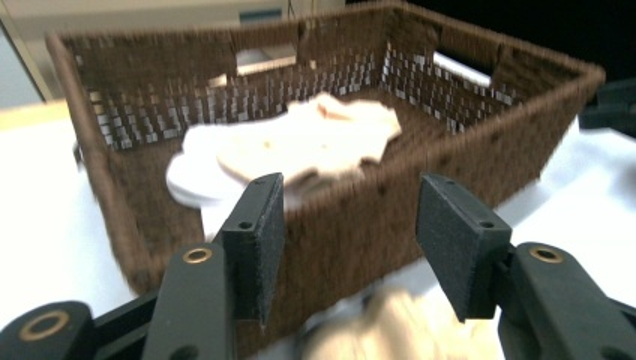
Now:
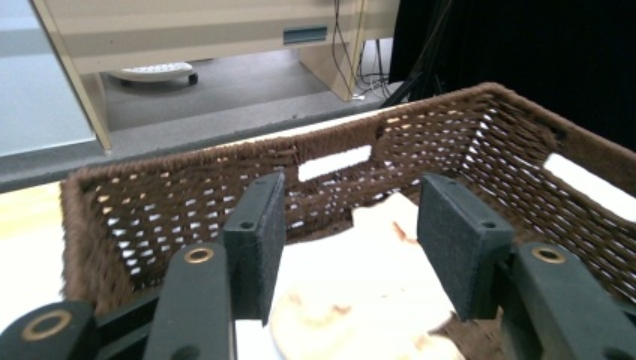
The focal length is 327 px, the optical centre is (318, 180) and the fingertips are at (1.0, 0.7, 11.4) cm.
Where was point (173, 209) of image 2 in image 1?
[136, 82]
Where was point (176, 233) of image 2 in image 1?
[139, 104]
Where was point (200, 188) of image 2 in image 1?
[157, 67]
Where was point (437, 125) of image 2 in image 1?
[350, 33]
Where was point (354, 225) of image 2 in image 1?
[288, 113]
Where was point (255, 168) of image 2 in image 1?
[201, 54]
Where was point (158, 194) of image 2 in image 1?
[124, 66]
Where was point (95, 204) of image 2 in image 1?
[74, 62]
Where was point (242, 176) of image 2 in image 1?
[190, 60]
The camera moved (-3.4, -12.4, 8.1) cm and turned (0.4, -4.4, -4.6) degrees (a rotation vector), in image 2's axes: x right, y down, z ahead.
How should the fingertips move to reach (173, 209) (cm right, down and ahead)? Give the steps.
Match in image 1: (136, 82)
Lens distortion: small
Without the rotation = (136, 82) rotated by (-0.4, 4.4, 4.6) degrees = (176, 75)
Shift in y = 75 - 209 = -134 px
Pixels from centre = 75 - 180 = -105 px
Depth = (focal length * move down - pixels from centre * move ahead) / shift = (327 * (-12.4) - (-105) * 8.1) / (-134) = (-4054.8 - (-850.5)) / (-134) = -3204.3 / (-134) = 23.9 cm
Right of the camera = (x - centre x) * depth / focal length = (173 - 318) * 23.9 / 327 = -10.6 cm
Down from the camera = (y - centre y) * depth / focal length = (209 - 180) * 23.9 / 327 = 2.1 cm
Offset = (right, down, depth) - fingertips = (-10.6, 2.1, 23.9) - (1.0, 0.7, 11.4) = (-11.6, 1.4, 12.5) cm
Would the fingertips close on that exact spot? no
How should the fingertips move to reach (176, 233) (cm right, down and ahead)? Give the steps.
Match in image 1: (139, 104)
Lens distortion: small
Without the rotation = (139, 104) rotated by (-0.4, 4.4, 4.6) degrees = (177, 97)
Shift in y = 97 - 233 = -136 px
Pixels from centre = 97 - 180 = -83 px
Depth = (focal length * move down - pixels from centre * move ahead) / shift = (327 * (-12.4) - (-83) * 8.1) / (-136) = (-4054.8 - (-672.3)) / (-136) = -3382.5 / (-136) = 24.9 cm
Right of the camera = (x - centre x) * depth / focal length = (176 - 318) * 24.9 / 327 = -10.8 cm
Down from the camera = (y - centre y) * depth / focal length = (233 - 180) * 24.9 / 327 = 4.0 cm
Offset = (right, down, depth) - fingertips = (-10.8, 4.0, 24.9) - (1.0, 0.7, 11.4) = (-11.8, 3.3, 13.5) cm
Would the fingertips close on that exact spot? no
